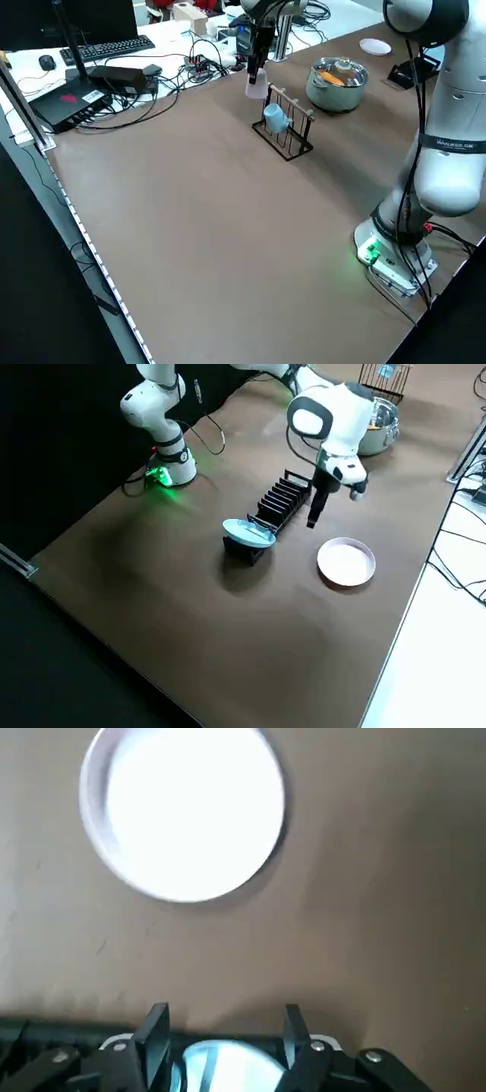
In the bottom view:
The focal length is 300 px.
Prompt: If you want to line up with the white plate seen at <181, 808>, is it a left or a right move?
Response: Going by the photo, left.

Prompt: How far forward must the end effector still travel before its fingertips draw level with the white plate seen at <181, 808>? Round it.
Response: 15 cm forward.

